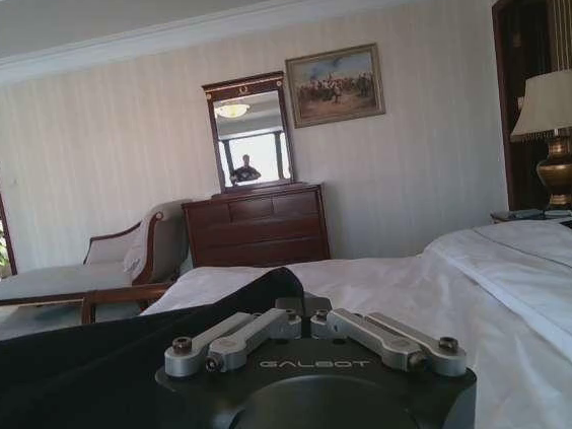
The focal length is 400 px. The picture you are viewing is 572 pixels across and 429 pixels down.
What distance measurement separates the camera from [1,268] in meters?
5.051

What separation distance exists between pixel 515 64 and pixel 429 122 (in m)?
0.761

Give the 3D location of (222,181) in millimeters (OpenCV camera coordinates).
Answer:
(-585, -310, 3657)

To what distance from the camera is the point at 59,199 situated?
154.30 inches

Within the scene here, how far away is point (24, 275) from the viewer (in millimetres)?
3708

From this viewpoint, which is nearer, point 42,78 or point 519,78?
point 519,78

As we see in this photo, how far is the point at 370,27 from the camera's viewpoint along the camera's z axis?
3.386 m

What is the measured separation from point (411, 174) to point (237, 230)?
1.587 metres

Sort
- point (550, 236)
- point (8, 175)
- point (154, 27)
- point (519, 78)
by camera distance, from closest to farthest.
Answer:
point (550, 236)
point (519, 78)
point (154, 27)
point (8, 175)

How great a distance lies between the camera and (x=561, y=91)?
2025 millimetres

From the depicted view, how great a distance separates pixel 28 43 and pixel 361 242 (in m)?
3.458

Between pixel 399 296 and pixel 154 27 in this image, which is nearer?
pixel 399 296

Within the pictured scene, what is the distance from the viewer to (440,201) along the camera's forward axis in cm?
348.5

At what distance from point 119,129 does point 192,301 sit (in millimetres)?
2963

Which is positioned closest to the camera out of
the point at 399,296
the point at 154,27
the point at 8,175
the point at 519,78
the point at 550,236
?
the point at 399,296

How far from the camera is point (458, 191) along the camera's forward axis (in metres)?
3.455

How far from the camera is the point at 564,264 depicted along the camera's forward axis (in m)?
0.994

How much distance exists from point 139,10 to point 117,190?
163.2cm

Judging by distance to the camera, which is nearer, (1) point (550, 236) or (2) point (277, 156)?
(1) point (550, 236)

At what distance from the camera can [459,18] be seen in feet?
10.795

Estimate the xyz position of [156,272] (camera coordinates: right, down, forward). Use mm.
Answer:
(-1044, 466, 3189)

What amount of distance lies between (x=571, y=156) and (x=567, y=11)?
0.858 m

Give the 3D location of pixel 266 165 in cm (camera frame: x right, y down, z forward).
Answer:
(-18.1, -44.4, 361.1)
